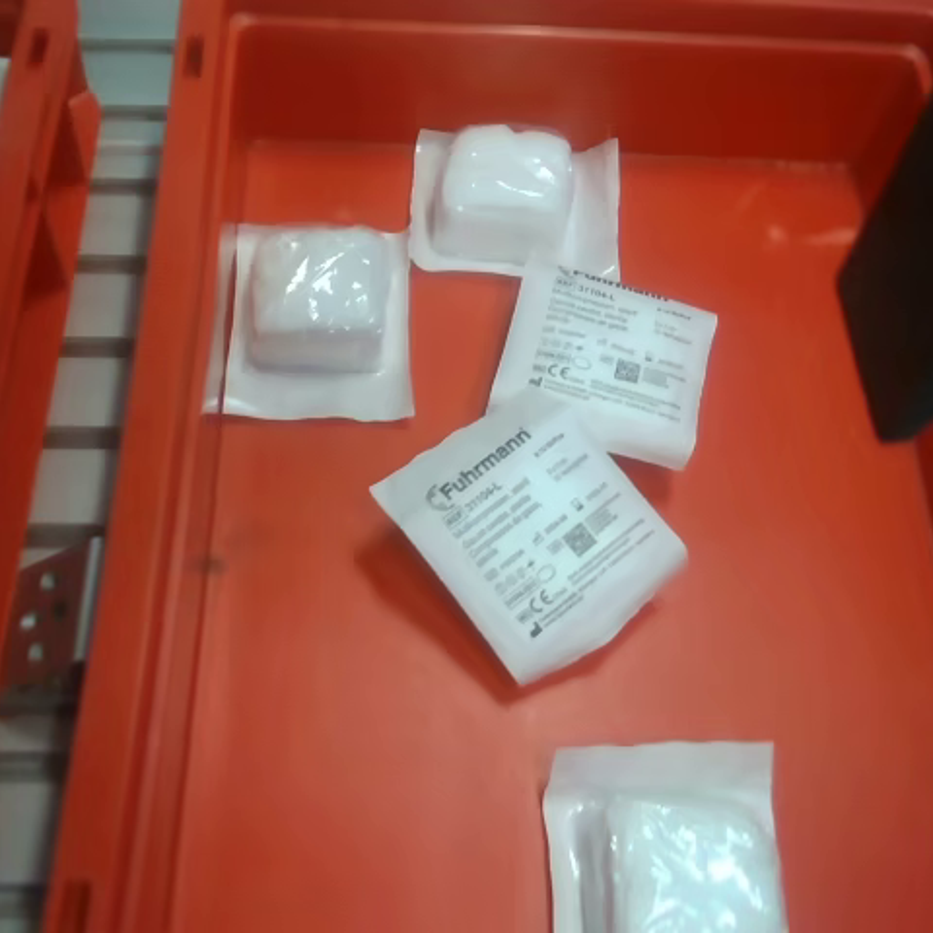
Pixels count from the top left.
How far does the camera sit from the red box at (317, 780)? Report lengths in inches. approximately 14.8 inches
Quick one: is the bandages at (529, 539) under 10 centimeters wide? yes
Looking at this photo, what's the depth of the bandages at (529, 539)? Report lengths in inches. approximately 15.1 inches
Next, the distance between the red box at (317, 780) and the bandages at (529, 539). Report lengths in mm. approximately 102 millimeters
